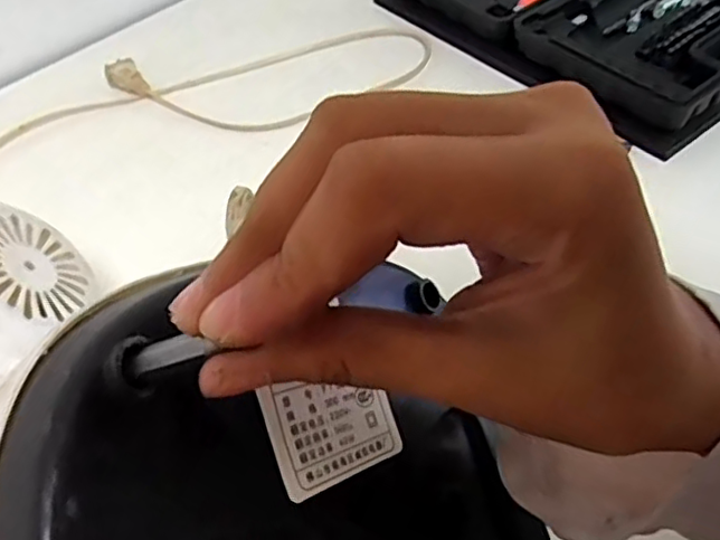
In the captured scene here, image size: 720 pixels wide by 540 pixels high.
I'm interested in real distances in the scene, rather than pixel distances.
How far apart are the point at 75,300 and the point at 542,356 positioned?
0.264 metres

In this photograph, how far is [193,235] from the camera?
0.499 m

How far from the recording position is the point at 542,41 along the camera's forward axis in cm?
53.2

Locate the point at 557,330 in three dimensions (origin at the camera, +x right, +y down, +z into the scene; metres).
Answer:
(0.038, 0.012, 0.130)

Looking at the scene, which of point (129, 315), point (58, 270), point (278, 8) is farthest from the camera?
point (278, 8)

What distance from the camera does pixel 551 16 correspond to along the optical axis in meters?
0.554

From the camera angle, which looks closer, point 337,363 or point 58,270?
point 337,363

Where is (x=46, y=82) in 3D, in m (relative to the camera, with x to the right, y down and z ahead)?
(-0.281, -0.168, 0.634)

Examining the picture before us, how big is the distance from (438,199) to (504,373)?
0.150 feet

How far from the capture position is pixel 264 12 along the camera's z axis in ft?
2.227

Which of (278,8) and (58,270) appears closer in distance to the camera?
(58,270)

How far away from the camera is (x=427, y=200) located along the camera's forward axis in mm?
109

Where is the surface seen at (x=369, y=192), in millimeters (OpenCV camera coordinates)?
(2, -12, 107)

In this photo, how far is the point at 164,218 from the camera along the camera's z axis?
51.6 centimetres

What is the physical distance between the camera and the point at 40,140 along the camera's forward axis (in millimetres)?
582

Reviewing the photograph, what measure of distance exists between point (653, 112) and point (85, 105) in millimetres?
463

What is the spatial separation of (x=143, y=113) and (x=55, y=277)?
29.4cm

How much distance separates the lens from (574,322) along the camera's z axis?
5.04 inches

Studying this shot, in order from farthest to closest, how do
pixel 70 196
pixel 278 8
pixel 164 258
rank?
pixel 278 8, pixel 70 196, pixel 164 258

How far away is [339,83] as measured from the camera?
0.593m

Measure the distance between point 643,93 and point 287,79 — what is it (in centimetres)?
29.9

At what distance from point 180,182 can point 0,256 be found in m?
0.234

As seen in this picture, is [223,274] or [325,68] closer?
[223,274]
